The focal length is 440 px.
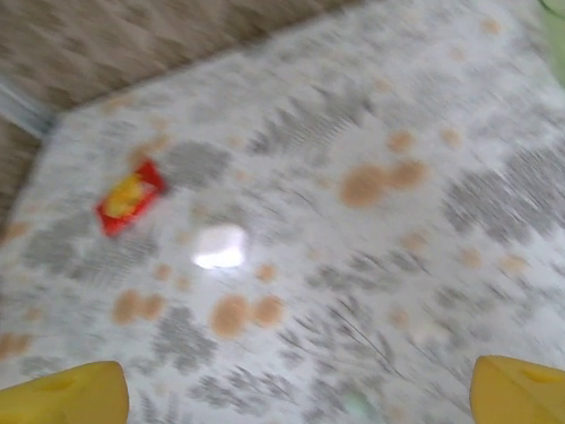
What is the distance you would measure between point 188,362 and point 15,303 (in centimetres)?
34.3

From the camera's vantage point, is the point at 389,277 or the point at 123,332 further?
the point at 123,332

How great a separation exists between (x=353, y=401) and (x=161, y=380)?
0.640 feet

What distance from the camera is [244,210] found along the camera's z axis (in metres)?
0.47

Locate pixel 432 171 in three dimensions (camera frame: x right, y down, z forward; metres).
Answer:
(0.129, -0.035, 0.378)

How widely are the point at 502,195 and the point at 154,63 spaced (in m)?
0.58

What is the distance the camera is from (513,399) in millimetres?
77

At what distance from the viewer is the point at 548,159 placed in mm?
330

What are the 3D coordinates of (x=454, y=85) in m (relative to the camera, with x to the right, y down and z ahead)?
(0.162, -0.119, 0.411)

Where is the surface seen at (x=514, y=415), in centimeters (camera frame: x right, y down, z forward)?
(4.1, 3.6, 7.7)

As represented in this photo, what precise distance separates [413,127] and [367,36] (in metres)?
0.16

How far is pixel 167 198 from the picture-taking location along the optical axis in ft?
1.80

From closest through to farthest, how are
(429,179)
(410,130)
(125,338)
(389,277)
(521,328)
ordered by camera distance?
(521,328) → (389,277) → (429,179) → (410,130) → (125,338)

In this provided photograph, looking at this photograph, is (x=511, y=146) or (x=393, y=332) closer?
(x=393, y=332)

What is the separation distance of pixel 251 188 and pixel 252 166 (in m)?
0.03

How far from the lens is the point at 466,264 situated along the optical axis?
32.5 cm

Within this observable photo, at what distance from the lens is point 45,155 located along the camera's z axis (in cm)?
79.7

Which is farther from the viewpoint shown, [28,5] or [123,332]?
[28,5]

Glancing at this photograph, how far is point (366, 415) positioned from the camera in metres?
0.31

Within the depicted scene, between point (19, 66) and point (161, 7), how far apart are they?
0.33 meters

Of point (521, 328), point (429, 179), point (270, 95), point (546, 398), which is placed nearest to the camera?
point (546, 398)

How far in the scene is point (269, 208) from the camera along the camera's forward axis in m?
0.46

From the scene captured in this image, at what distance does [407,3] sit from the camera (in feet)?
1.64
